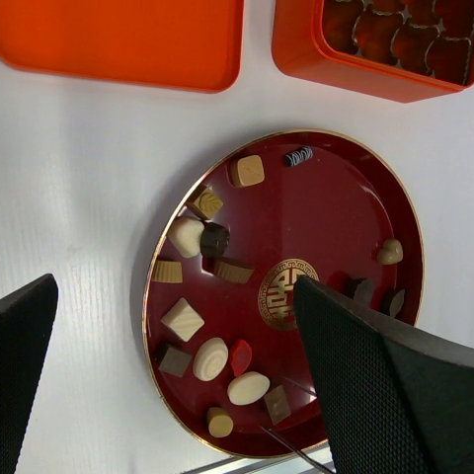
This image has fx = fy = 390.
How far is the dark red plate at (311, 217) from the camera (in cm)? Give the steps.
Real size ≈ 29.2 cm
Edges: (176, 418), (378, 158)
Size in pixels = √((378 - 176)² + (418 - 158)²) = 329 px
Distance = focal length × real size / size in pixels = 390 × 29.2 / 329 = 34.6 cm
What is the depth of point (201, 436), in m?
0.327
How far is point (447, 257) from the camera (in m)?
0.450
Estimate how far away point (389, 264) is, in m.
0.409
